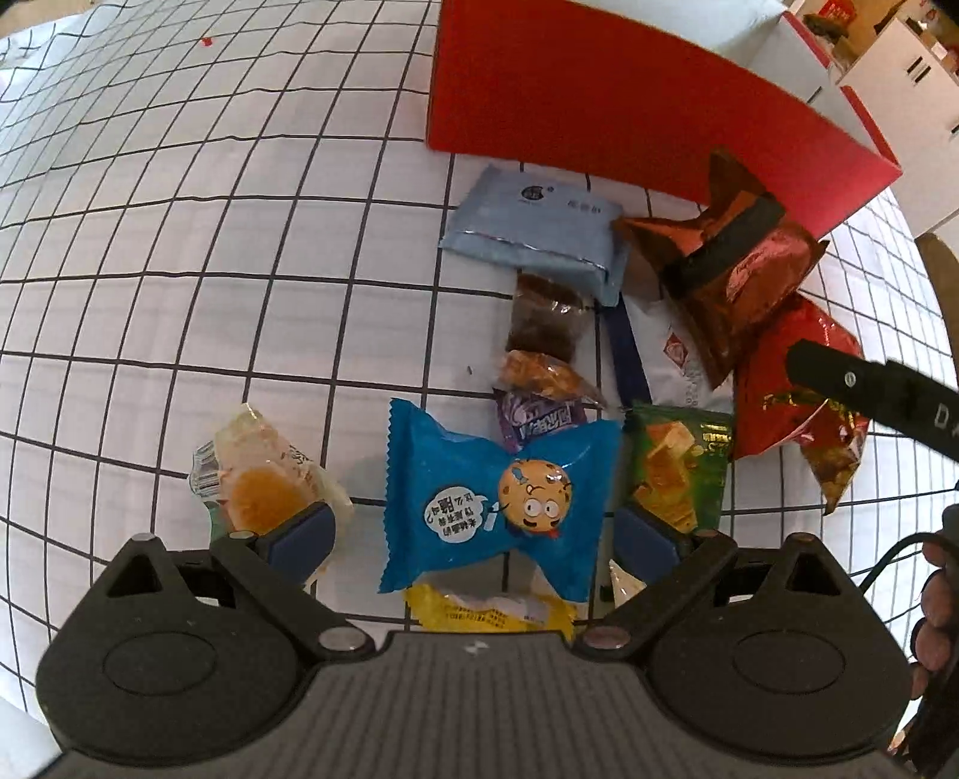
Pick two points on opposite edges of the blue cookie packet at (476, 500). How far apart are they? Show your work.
Physical size ≈ 7.6 cm
Edge pixels: (387, 495), (603, 508)
Size in the image = √((603 - 387)² + (508 - 495)²) = 216 px
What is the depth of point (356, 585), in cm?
16.1
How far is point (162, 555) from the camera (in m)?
0.073
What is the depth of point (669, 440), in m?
0.170
